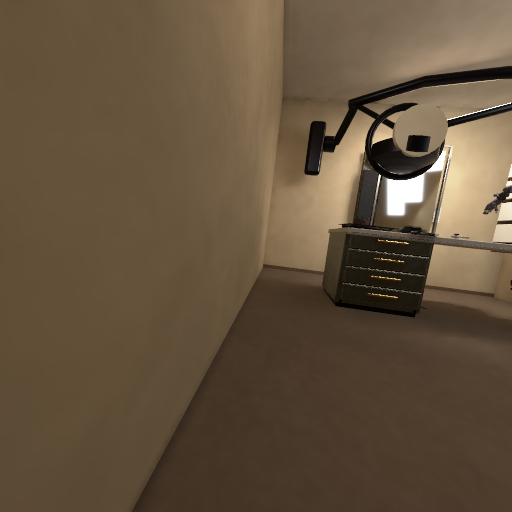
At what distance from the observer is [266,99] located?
175.6cm

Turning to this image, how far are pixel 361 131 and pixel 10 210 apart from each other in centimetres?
443.8

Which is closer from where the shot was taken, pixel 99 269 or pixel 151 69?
pixel 99 269

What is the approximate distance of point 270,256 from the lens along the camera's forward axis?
395.1cm

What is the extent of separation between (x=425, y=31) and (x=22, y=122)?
369.9cm

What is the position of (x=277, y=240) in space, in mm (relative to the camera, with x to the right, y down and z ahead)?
(405, -292, 3904)

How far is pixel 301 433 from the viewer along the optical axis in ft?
2.322

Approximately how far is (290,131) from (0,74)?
4.138 m

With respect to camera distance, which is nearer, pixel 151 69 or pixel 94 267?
pixel 94 267

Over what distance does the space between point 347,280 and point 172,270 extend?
1.864 meters

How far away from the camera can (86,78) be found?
0.833 feet

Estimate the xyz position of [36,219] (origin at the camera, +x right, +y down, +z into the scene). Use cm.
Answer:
(-23.4, -3.9, 22.1)

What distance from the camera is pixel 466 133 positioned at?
336.6cm

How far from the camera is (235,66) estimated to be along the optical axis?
822 mm

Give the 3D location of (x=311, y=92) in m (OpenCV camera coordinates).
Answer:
(0.905, -2.668, 3.380)

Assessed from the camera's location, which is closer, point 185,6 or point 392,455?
point 185,6

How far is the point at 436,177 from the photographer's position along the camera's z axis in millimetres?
3301

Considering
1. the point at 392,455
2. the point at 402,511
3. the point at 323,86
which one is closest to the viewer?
the point at 402,511

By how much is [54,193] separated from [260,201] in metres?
2.094

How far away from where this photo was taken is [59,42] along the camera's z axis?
0.221m

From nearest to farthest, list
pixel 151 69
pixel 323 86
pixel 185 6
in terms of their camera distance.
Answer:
pixel 151 69
pixel 185 6
pixel 323 86

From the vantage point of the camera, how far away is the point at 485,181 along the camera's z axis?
340.5 cm

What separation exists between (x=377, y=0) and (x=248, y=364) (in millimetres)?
3394
